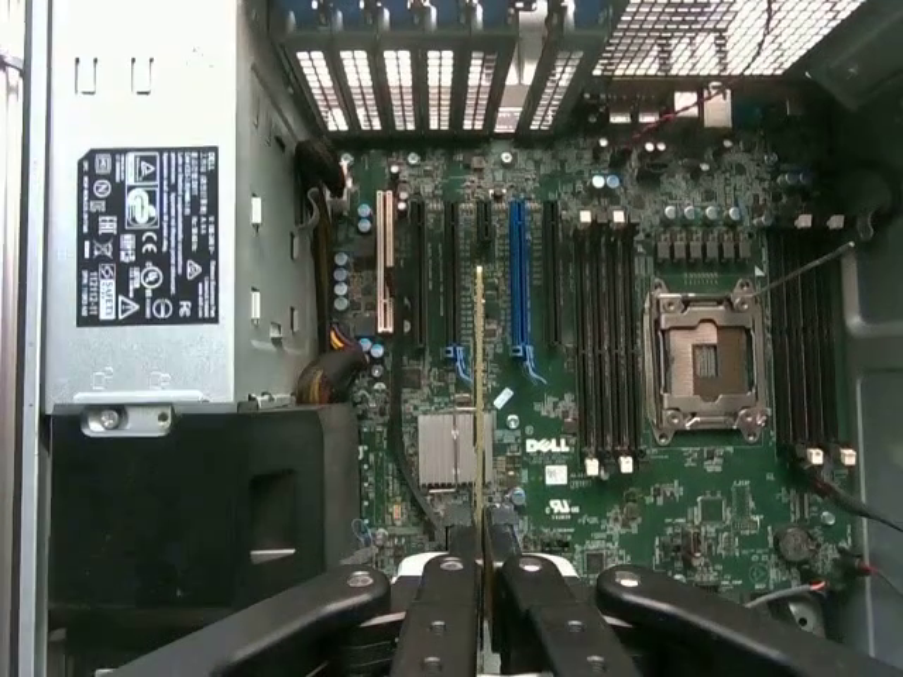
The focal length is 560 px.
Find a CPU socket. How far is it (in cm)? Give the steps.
Location: (707, 381)
Edges: (703, 294), (709, 430)
Size in pixels = √((709 − 703)² + (430 − 294)²) = 136 px
Real size ≈ 8.4 cm
Distance from the camera = focal length × real size ÷ size in pixels = 560 × 8.4 ÷ 136 = 34.6 cm
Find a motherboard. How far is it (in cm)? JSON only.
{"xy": [653, 387], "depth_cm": 34.0}
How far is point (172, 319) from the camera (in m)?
0.195
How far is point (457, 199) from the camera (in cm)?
34.9
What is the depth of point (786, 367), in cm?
34.5
